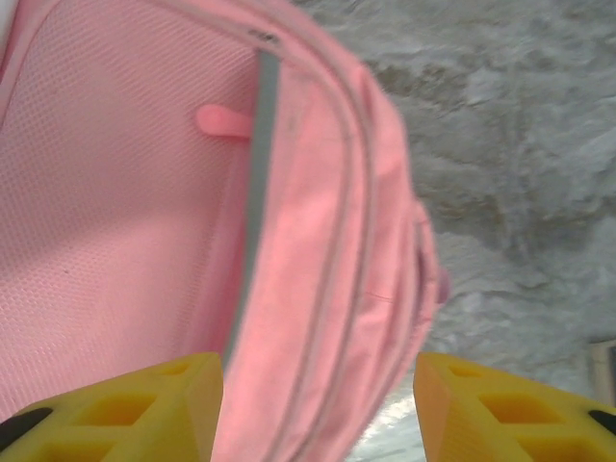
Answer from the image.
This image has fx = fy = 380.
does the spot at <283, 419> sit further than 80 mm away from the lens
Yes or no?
Yes.
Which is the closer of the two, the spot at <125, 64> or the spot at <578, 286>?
When the spot at <125, 64> and the spot at <578, 286> are compared by distance to the camera, the closer is the spot at <125, 64>.
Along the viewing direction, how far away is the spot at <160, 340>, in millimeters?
In this image, the depth of the spot at <160, 340> is roughly 158 mm.
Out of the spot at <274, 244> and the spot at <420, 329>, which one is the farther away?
Of the spot at <274, 244> and the spot at <420, 329>, the one with the larger depth is the spot at <420, 329>.
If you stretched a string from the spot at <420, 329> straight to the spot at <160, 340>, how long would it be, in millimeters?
The direct distance between the spot at <420, 329> and the spot at <160, 340> works out to 159 mm.
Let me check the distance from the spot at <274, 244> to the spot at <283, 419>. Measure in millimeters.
The straight-line distance between the spot at <274, 244> and the spot at <283, 419> is 80 mm.
